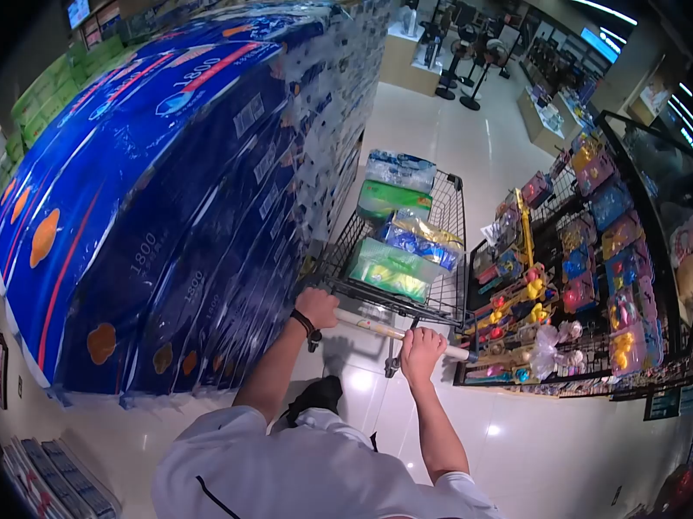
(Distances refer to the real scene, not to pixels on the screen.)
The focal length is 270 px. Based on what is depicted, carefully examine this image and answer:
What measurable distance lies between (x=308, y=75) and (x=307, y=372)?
1.40 m

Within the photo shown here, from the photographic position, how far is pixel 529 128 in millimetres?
2467

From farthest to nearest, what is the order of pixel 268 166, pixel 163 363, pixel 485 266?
pixel 485 266 > pixel 268 166 > pixel 163 363

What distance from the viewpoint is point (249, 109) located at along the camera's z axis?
0.29m

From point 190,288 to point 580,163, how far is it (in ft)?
4.18

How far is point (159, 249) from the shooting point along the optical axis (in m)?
0.23

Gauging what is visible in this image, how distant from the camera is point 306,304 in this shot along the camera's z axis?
0.61 m

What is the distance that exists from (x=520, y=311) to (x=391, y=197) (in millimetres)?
795

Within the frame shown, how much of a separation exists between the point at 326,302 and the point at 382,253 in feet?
0.64

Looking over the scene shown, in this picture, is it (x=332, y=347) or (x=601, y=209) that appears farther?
(x=332, y=347)

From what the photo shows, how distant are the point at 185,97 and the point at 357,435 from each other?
2.440 feet

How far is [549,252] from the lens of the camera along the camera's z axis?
115.3 cm

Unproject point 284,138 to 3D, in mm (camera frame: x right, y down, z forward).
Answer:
(-109, -211, 421)

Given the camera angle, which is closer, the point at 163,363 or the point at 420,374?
the point at 163,363

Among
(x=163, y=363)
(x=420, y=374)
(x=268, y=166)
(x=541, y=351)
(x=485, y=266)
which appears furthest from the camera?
(x=485, y=266)

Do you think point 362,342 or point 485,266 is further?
point 362,342

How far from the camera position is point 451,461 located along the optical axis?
379 millimetres

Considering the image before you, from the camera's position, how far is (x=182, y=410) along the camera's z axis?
35.1 centimetres

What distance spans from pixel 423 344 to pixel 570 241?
74.6cm

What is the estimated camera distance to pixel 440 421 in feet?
1.55

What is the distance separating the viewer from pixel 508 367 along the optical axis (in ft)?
3.04

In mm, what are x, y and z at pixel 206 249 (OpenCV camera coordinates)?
(-179, -14, 306)

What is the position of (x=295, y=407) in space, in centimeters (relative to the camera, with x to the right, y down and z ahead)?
(-13.7, 38.5, 61.0)
